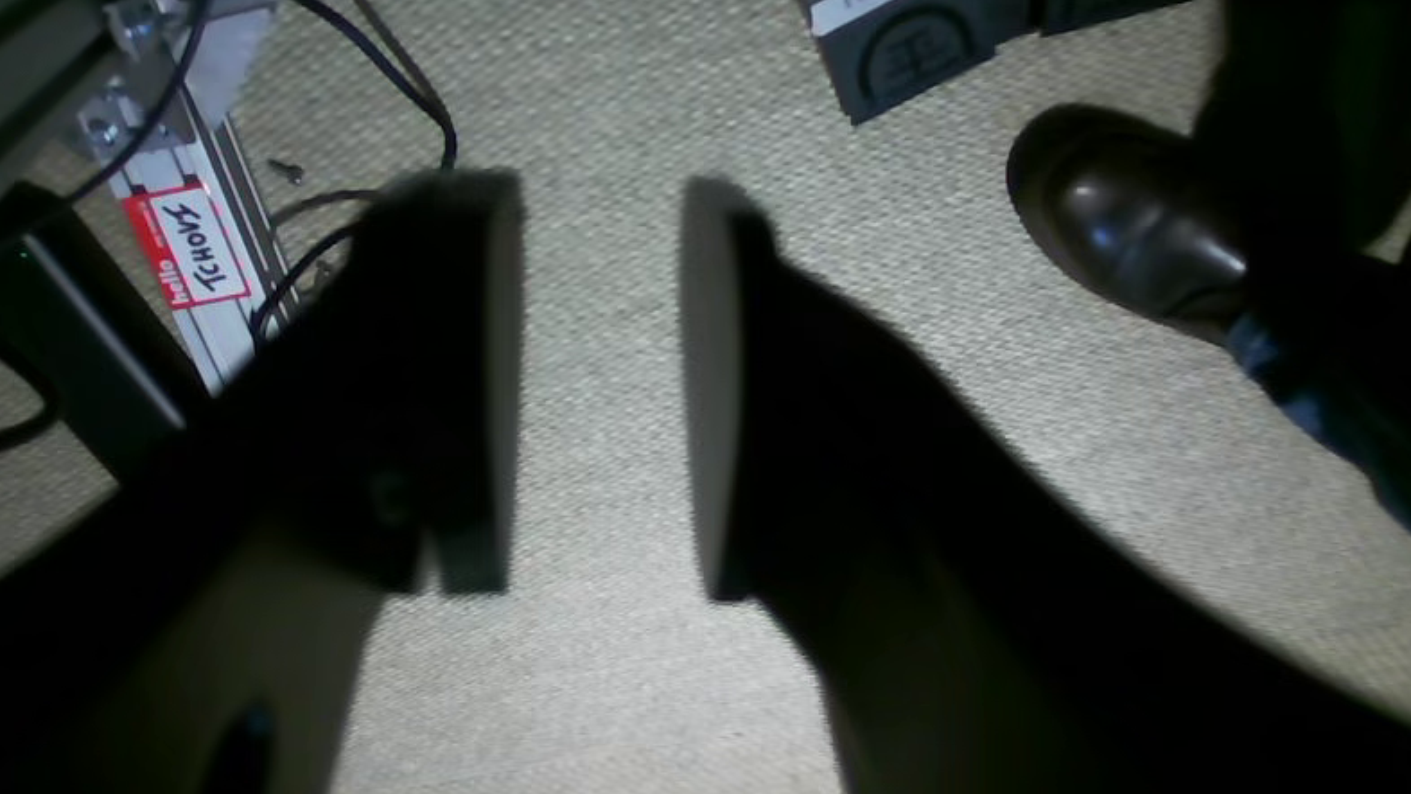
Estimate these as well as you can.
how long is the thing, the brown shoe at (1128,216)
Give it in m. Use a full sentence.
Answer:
From one end to the other, the brown shoe at (1128,216) is roughly 0.166 m.
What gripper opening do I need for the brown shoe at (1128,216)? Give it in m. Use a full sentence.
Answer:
Width-wise, the brown shoe at (1128,216) comes in at 0.115 m.
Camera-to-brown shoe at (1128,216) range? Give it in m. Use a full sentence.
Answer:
Seen from the camera, the brown shoe at (1128,216) lies at a depth of 0.635 m.
